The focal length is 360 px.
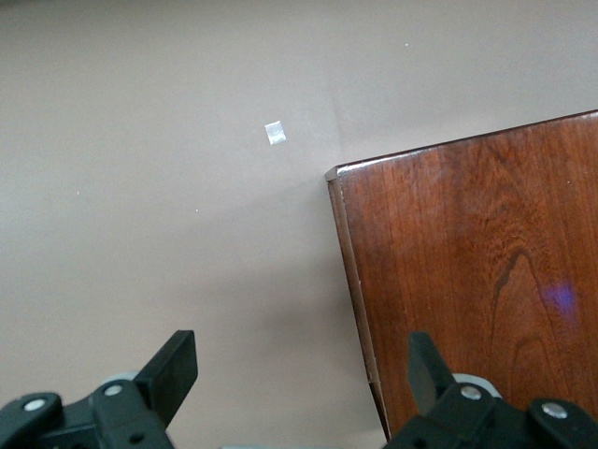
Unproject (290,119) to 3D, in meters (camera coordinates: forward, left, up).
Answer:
(0.529, 0.017, 0.159)

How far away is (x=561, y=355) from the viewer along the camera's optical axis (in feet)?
1.164

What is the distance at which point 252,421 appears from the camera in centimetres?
57.6

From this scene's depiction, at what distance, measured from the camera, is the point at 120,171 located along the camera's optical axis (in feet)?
1.758

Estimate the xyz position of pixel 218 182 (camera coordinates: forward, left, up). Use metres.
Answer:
(0.538, 0.124, 0.068)

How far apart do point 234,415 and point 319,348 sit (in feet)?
0.577

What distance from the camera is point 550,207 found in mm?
338

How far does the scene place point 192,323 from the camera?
559mm

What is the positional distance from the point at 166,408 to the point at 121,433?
1.84 inches

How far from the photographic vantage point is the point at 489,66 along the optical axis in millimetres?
522

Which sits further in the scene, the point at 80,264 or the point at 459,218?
the point at 80,264

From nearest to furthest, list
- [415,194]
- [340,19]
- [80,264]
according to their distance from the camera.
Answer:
[415,194]
[340,19]
[80,264]

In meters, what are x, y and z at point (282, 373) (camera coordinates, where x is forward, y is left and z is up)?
(0.567, 0.030, -0.228)

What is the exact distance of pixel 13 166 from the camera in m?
0.535

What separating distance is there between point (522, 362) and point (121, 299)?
0.537 meters

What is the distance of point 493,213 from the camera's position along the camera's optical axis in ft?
1.108

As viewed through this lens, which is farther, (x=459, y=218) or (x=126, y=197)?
(x=126, y=197)

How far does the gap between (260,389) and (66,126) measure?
49.4 centimetres

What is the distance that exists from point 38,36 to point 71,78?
0.072 metres

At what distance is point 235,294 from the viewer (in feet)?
1.821

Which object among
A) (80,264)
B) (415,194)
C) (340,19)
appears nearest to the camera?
(415,194)

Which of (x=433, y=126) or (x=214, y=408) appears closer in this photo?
(x=433, y=126)

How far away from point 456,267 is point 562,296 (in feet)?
0.358
